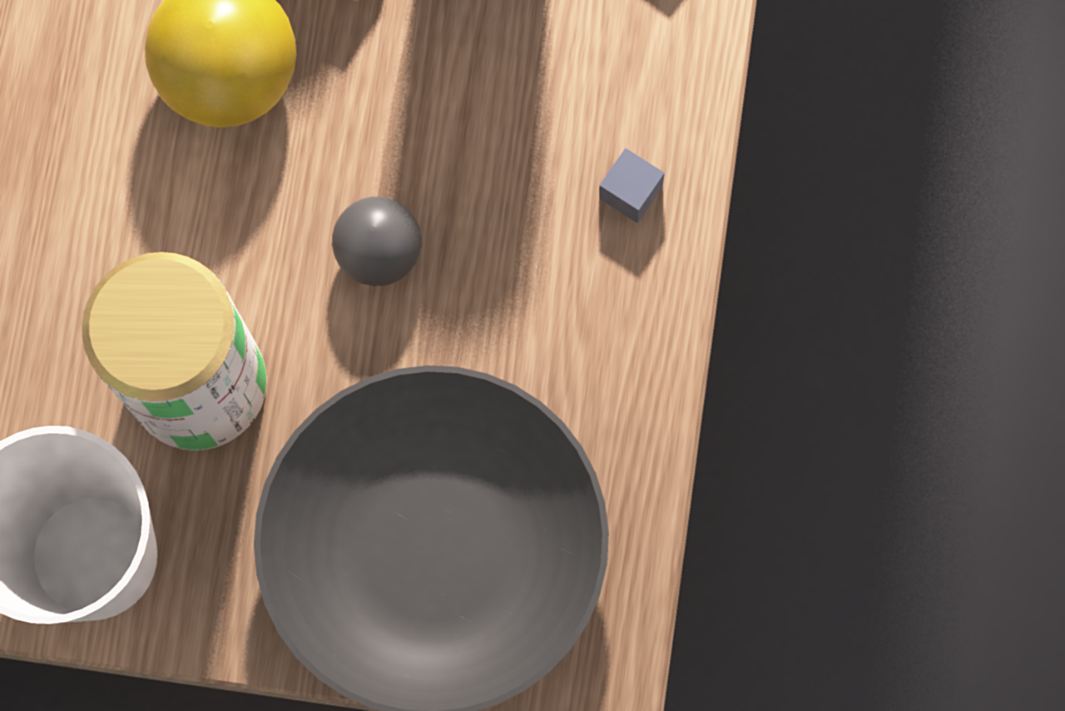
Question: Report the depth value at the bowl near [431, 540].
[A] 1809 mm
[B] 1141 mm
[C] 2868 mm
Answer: B

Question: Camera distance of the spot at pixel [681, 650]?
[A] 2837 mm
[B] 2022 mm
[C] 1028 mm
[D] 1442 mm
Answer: B

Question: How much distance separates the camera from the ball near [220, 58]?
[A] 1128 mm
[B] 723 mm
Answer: A

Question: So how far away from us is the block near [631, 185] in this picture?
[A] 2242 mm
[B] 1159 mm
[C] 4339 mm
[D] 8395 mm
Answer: B

